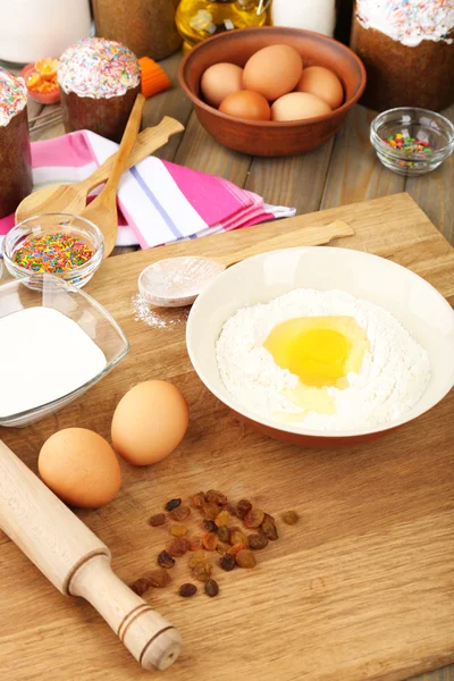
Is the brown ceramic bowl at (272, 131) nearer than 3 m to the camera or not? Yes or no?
Yes.

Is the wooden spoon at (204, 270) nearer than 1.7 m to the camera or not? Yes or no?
Yes.

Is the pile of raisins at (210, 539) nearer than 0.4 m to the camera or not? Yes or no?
No.

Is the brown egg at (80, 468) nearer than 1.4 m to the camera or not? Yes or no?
Yes.

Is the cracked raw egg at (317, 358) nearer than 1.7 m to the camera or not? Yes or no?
Yes.

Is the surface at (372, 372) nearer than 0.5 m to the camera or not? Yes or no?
No.

